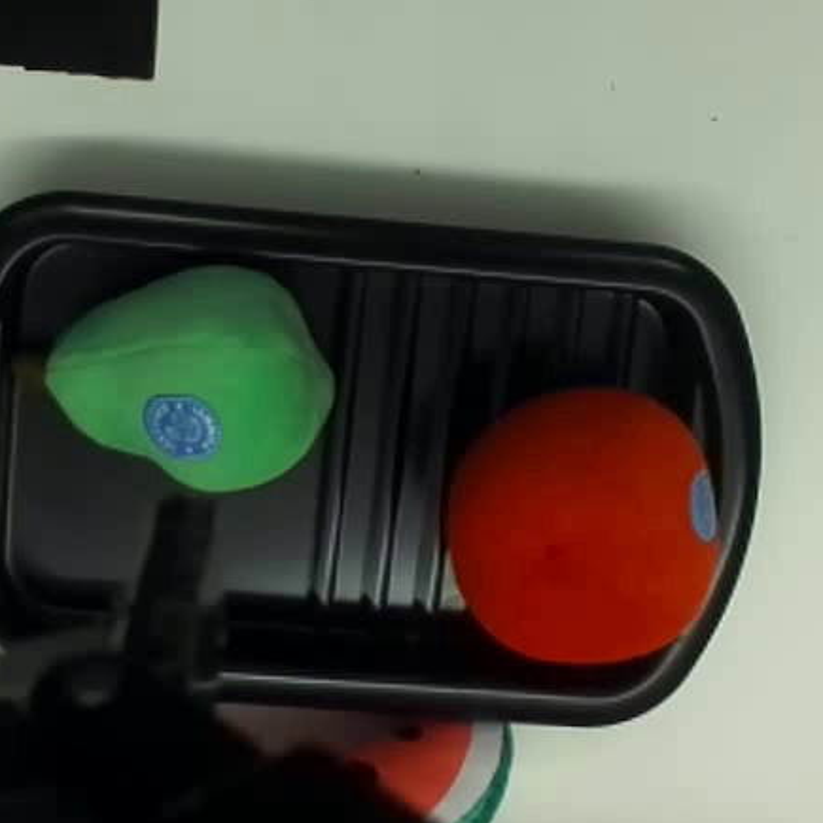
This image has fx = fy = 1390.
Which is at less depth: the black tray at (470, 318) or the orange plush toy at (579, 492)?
the orange plush toy
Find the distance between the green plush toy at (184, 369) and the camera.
38.2 centimetres
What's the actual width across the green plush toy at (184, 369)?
7.2 centimetres
